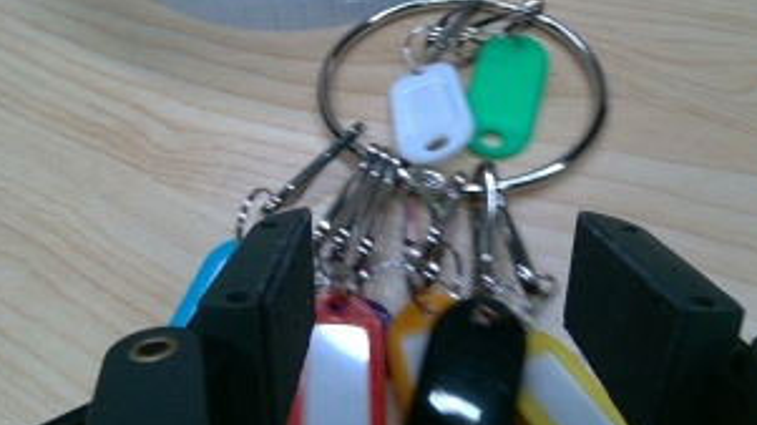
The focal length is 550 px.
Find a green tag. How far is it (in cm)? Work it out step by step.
Location: (509, 89)
Edge pixels: (468, 89), (539, 103)
Span in pixels = sqrt((539 - 468)**2 + (103 - 89)**2) = 72 px
Real span ~ 2.2 cm
Depth = focal length * real span / span in pixels = 550 * 2.2 / 72 = 16.8 cm
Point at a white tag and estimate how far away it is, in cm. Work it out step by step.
Location: (433, 114)
Edge pixels: (394, 125), (466, 103)
Span in pixels = sqrt((466 - 394)**2 + (125 - 103)**2) = 75 px
Real span ~ 2.2 cm
Depth = focal length * real span / span in pixels = 550 * 2.2 / 75 = 16.1 cm
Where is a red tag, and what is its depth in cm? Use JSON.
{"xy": [335, 406], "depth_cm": 11.3}
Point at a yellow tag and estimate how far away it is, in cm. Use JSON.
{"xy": [587, 423], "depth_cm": 11.5}
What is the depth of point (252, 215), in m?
0.15
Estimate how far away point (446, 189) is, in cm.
15.2
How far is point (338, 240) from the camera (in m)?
0.15
